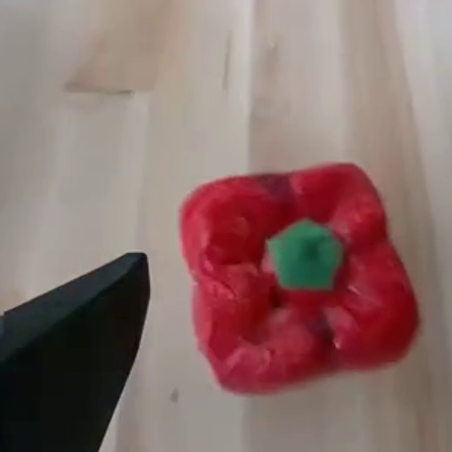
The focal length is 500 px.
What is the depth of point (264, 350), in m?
0.130
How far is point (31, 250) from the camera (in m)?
0.206
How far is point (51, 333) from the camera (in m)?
0.070
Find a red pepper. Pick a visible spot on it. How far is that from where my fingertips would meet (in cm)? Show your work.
Where the fingertips would meet: at (336, 274), depth ≈ 11.0 cm
Red pepper: at (296, 275), depth ≈ 13.6 cm
Ahead = object depth - fingertip depth = 13.6 - 11.0 = 2.6 cm
Right of the fingertips ≈ -0.9 cm
Down from the fingertips ≈ 0.5 cm
Distance = √(ahead² + right² + down²) = √(2.6² + (-0.9)² + 0.5²) = 2.8 cm
